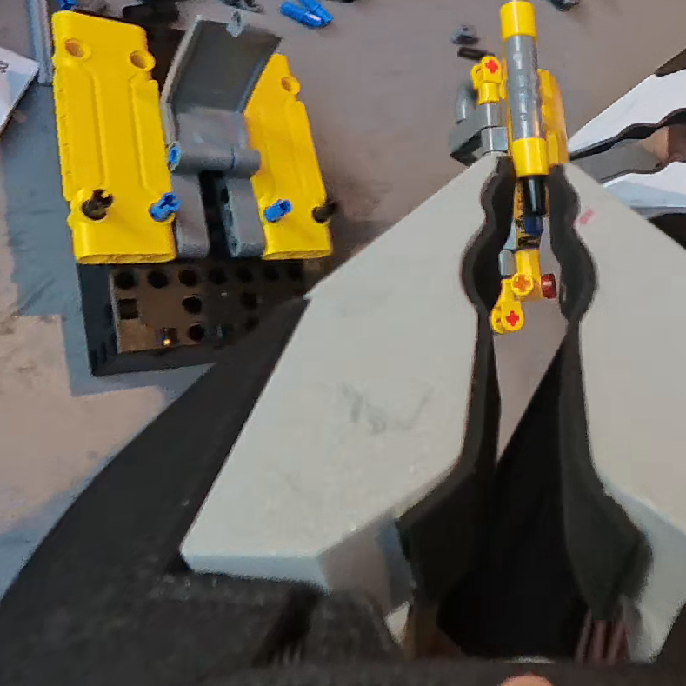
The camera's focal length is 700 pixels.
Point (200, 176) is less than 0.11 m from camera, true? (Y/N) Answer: N
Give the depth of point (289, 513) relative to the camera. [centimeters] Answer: 7.5
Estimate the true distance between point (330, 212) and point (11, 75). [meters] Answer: 0.099
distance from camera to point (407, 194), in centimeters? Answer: 30.0
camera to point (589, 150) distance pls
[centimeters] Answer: 29.7
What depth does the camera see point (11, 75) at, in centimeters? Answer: 22.9
